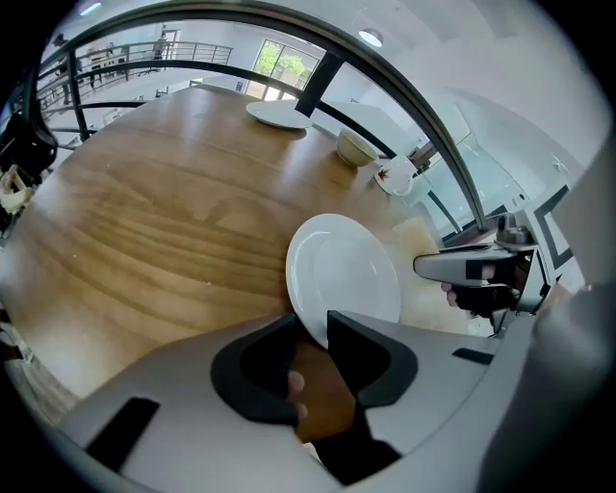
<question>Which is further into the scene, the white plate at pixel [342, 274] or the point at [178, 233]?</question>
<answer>The white plate at pixel [342, 274].</answer>
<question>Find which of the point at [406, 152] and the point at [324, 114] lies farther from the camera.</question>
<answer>The point at [406, 152].</answer>
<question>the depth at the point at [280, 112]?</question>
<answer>0.267 metres.</answer>
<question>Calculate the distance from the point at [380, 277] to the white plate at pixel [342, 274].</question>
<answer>0.062 metres.</answer>
